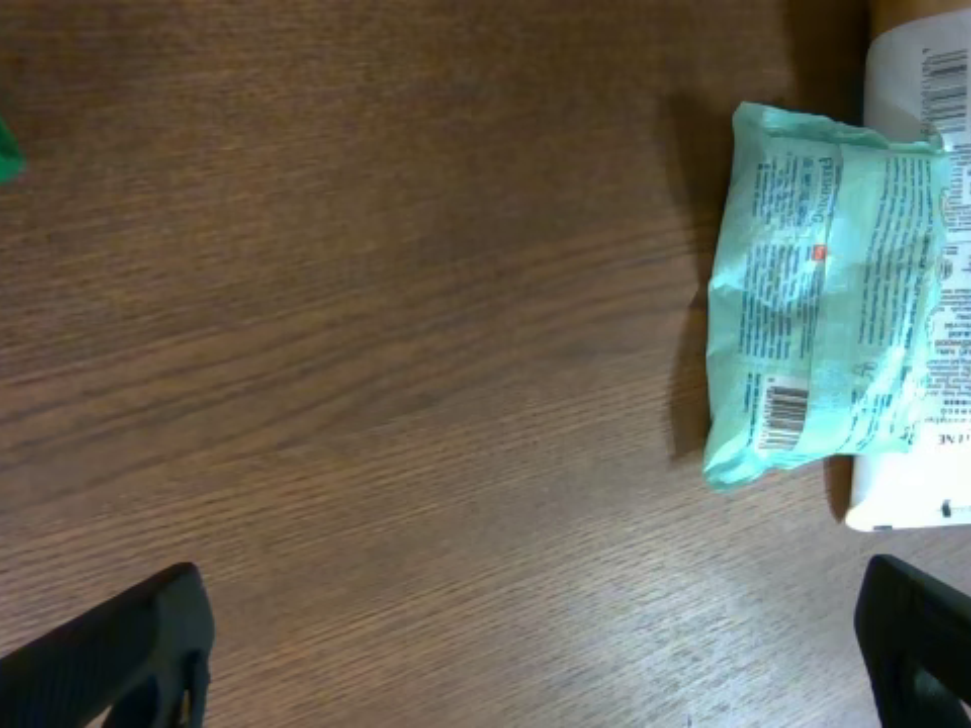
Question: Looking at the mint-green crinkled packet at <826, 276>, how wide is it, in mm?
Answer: Approx. 69 mm

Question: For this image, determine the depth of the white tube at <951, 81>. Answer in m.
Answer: Approx. 0.218 m

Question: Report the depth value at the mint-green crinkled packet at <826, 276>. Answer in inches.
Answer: Approx. 8.4 in

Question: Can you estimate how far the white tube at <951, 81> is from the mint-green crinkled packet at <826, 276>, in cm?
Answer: Approx. 8.0 cm

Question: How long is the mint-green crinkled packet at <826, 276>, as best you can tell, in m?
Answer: Approx. 0.111 m

